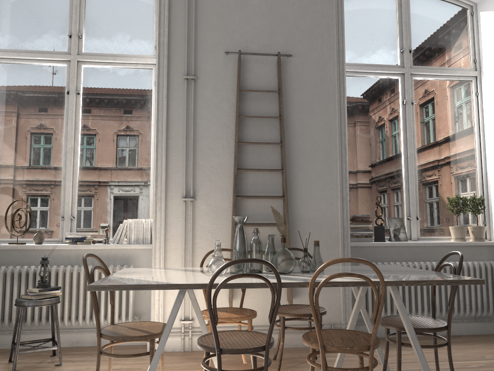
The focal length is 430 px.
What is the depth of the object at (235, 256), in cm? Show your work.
Endpoints: (237, 249), (236, 273)
Physical size ≈ 16.3 cm
Size in the image = √((237 − 236)² + (273 − 249)²) = 24 px
Distance from the camera = focal length × physical size ÷ size in the image = 430 × 16.3 ÷ 24 = 292.0 cm
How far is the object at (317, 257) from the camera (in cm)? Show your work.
Endpoints: (319, 241), (314, 271)
Physical size ≈ 21.5 cm
Size in the image = √((319 − 314)² + (271 − 241)²) = 30 px
Distance from the camera = focal length × physical size ÷ size in the image = 430 × 21.5 ÷ 30 = 308.2 cm
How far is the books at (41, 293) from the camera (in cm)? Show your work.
Endpoints: (26, 293), (60, 292)
Physical size ≈ 28.2 cm
Size in the image = √((60 − 26)² + (293 − 292)²) = 34 px
Distance from the camera = focal length × physical size ÷ size in the image = 430 × 28.2 ÷ 34 = 356.6 cm
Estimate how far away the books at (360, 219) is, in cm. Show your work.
Endpoints: (349, 219), (370, 219)
Physical size ≈ 21.0 cm
Size in the image = 370 − 349 = 21 px
Distance from the camera = focal length × physical size ÷ size in the image = 430 × 21.0 ÷ 21 = 430.0 cm
